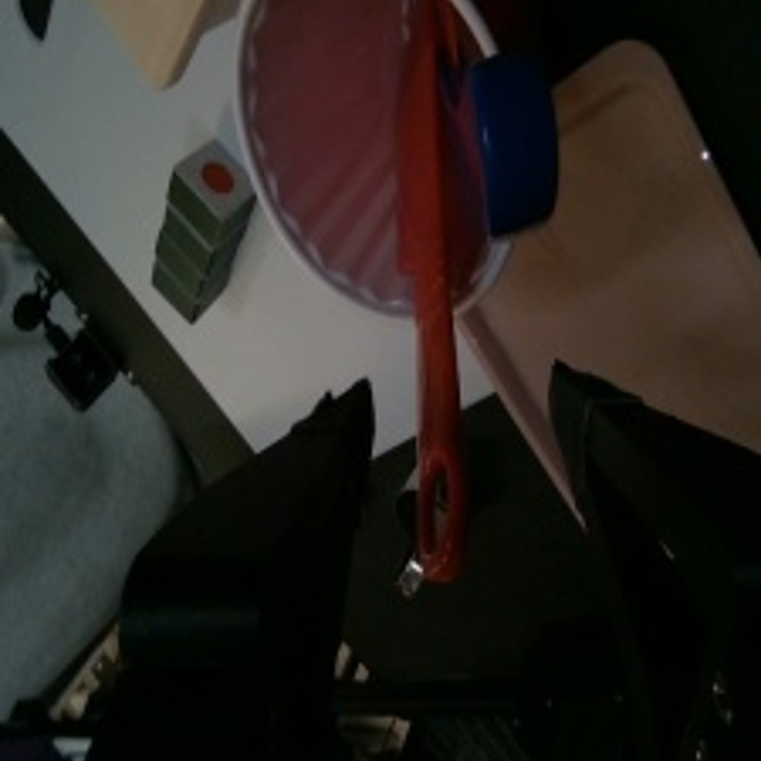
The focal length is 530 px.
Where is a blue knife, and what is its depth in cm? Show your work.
Position in the image: (512, 130)
Opposite edges: (480, 148), (557, 137)
Apparent size = √((557 − 480)² + (148 − 137)²) = 78 px
Real size ≈ 1.5 cm
Depth = focal length × real size / apparent size = 530 × 1.5 / 78 = 10.2 cm
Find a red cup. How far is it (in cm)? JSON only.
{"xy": [339, 93], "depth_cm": 21.8}
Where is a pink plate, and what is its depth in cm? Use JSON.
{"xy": [661, 211], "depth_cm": 25.1}
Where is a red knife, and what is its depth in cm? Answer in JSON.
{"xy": [441, 299], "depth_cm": 15.7}
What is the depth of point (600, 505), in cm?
12.0
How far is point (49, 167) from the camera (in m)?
0.433
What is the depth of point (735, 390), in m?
0.274
